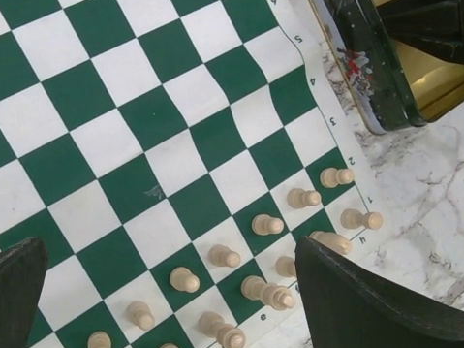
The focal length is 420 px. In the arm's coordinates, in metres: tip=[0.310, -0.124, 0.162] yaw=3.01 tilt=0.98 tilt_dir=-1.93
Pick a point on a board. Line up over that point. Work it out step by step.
Board: pixel (81, 102)
Spot straight below the gripper: (111, 236)
Error right in the image ≈ -0.021 m
Error up in the image ≈ 0.091 m
Image right, in the arm's axes = (cos(yaw), sin(yaw)) = (cos(3.01), sin(3.01)) = (-0.991, 0.131)
Image up, in the arm's axes = (-sin(yaw), cos(yaw)) = (-0.131, -0.991)
Move = error right × image right + error up × image up = -0.021 × (-0.991, 0.131) + 0.091 × (-0.131, -0.991) = (0.009, -0.093) m
New position = tip + move = (0.310, -0.124) + (0.009, -0.093) = (0.319, -0.217) m
Length of the move = √(0.009² + (-0.093)²) = 0.093 m
Lined up before the move (within 0.02 m)? 0.093 ≥ 0.02, so no
